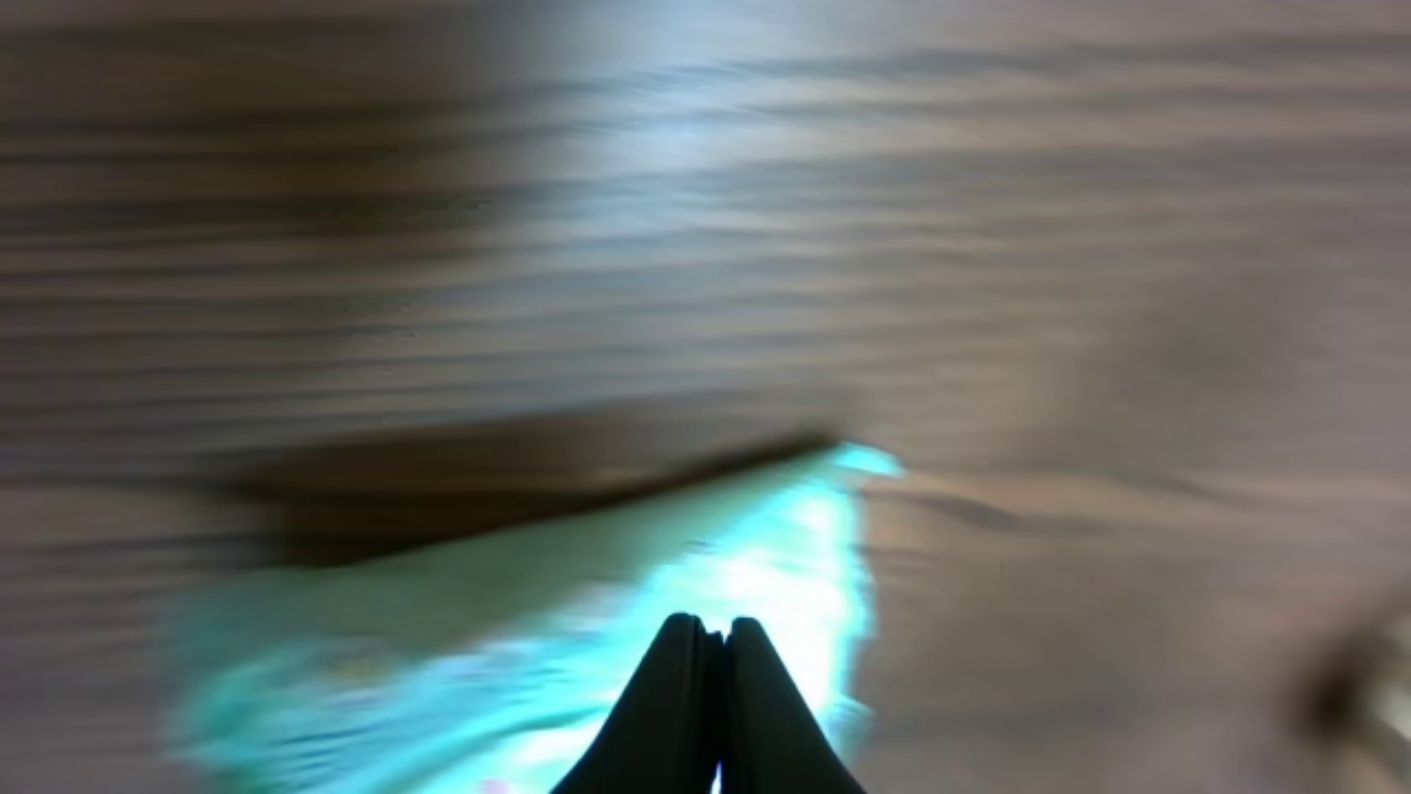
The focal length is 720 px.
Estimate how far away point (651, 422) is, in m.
0.141
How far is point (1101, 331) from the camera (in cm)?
16.0
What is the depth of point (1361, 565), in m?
0.214
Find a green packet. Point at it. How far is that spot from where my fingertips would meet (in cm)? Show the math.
Where the fingertips would meet: at (703, 652), depth ≈ 9.5 cm
Green packet: at (419, 671), depth ≈ 13.6 cm
Forward = object depth - fingertip depth = 13.6 - 9.5 = 4.1 cm
Right of the fingertips ≈ -5.4 cm
Down from the fingertips ≈ 1.8 cm
Distance = sqrt(forward^2 + right^2 + down^2) = sqrt(4.1^2 + (-5.4)^2 + 1.8^2) = 7.0 cm
